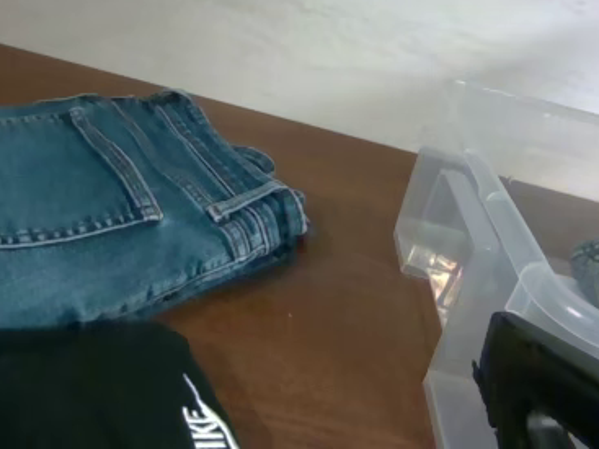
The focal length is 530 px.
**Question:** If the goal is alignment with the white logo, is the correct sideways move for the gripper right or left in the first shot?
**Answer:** left

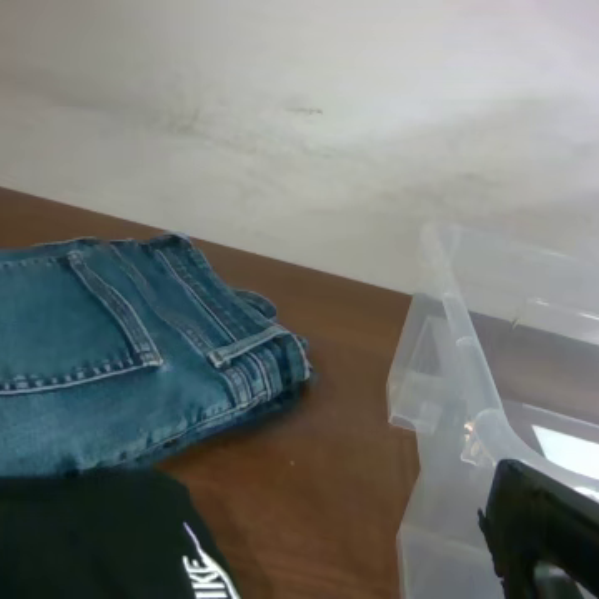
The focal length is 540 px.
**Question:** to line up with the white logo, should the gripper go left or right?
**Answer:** left

